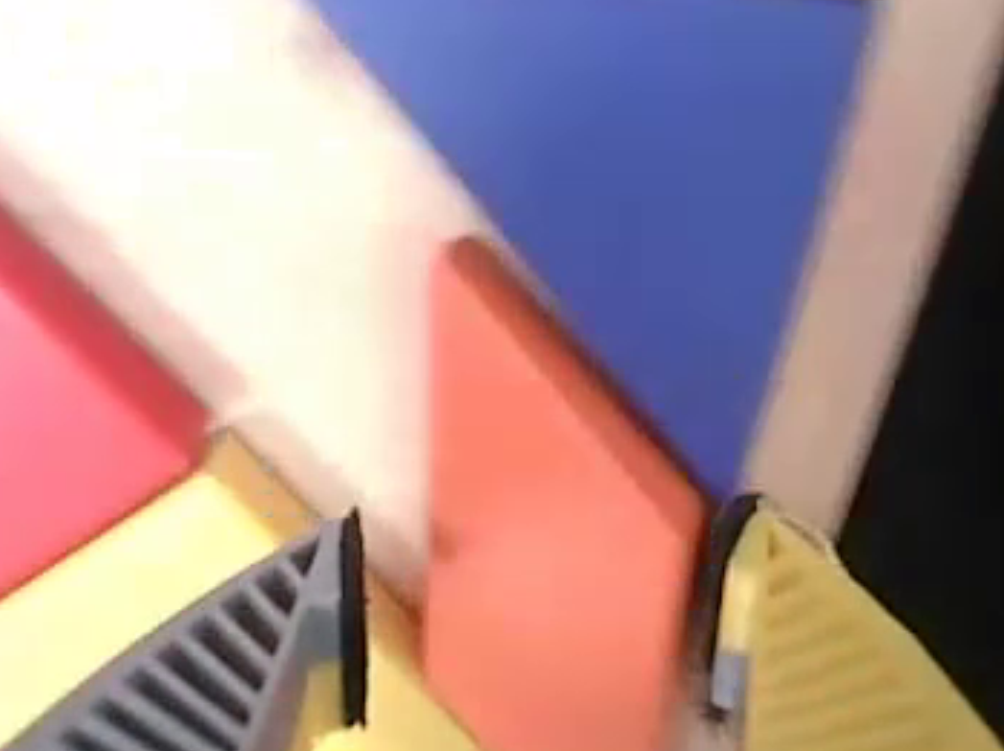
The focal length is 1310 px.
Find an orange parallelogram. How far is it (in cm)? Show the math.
Position in the image: (542, 553)
Opposite edges: (430, 560), (701, 568)
Span in the image = √((701 − 430)² + (568 − 560)²) = 271 px
True span ≈ 2.6 cm
Depth = focal length × true span / span in the image = 1310 × 2.6 / 271 = 12.6 cm
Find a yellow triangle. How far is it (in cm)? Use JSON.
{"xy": [50, 634], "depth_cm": 13.4}
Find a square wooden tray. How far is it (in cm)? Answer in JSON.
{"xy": [953, 119], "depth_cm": 10.1}
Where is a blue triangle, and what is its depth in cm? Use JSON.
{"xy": [642, 119], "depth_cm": 10.5}
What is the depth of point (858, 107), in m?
0.10
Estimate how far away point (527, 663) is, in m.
0.13
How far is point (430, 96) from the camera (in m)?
0.10
